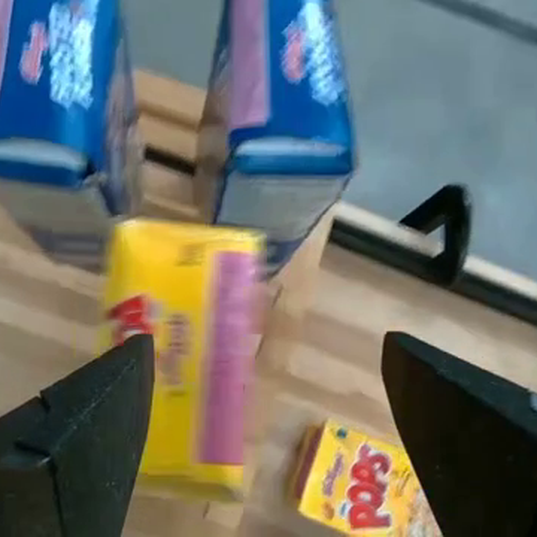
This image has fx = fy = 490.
To be level with the yellow box at pixel (182, 351), the gripper must still advance 1.0 cm.
The sideways correction needed to align the end effector with the yellow box at pixel (182, 351) is 2.1 cm to the left.
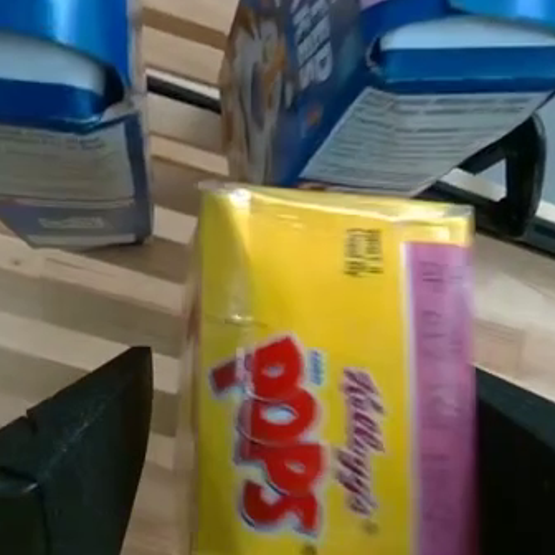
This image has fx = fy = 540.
The sideways correction needed to align the end effector with the yellow box at pixel (332, 365) is 0.4 cm to the right.
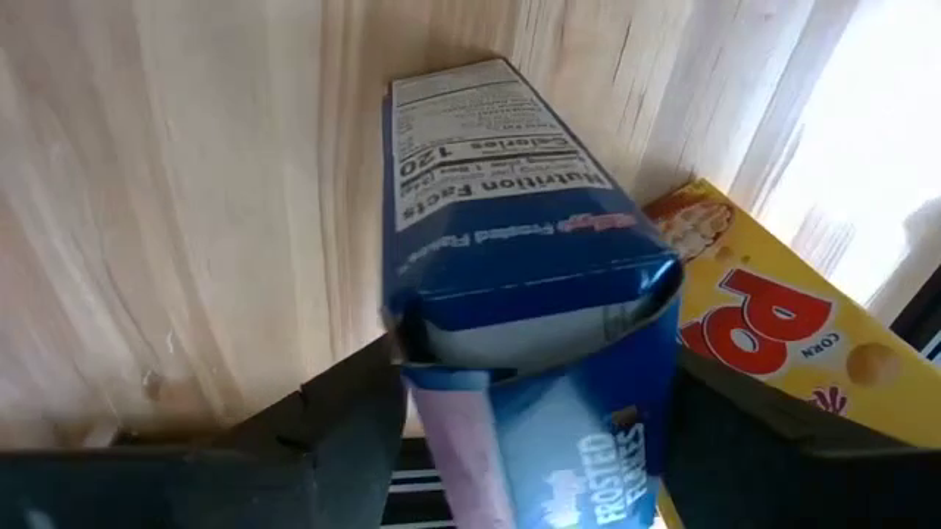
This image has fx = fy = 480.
The sideways correction needed to align the end effector with the yellow box at pixel (778, 338) is 7.6 cm to the right.
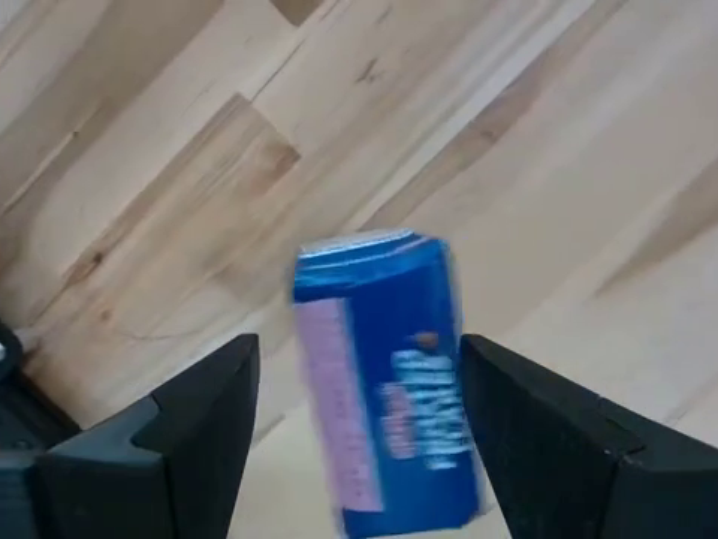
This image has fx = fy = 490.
The sideways correction needed to align the end effector with the blue cereal box at pixel (392, 381) is 0.7 cm to the right.
